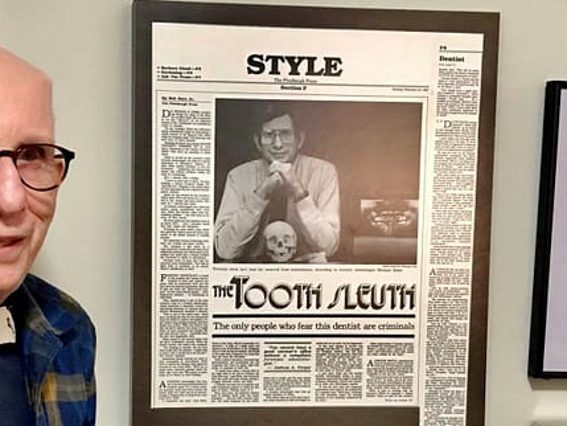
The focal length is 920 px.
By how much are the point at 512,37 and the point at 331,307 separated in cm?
44

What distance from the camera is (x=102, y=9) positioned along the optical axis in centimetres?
118

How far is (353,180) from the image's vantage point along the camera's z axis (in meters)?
1.22

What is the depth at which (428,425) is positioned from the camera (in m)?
1.24

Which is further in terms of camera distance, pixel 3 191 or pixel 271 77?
pixel 271 77

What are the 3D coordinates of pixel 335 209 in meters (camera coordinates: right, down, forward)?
(0.07, 0.00, 1.22)

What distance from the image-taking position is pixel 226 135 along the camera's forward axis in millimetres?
1191

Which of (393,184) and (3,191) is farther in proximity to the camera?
(393,184)

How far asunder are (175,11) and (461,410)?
2.12 feet

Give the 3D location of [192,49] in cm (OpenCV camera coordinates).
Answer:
(-12, -20, 118)

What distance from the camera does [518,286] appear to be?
129cm

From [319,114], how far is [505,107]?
0.27m

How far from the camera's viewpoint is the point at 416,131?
1239 mm

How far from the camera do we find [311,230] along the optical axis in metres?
1.21

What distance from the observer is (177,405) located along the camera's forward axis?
3.86 feet

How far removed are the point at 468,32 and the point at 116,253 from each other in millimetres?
544

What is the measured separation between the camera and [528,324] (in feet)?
4.24

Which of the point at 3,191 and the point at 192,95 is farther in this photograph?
the point at 192,95

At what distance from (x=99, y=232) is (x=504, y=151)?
557mm

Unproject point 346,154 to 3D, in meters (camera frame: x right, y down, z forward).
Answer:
(0.08, -0.08, 1.22)

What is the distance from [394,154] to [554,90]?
0.78 ft
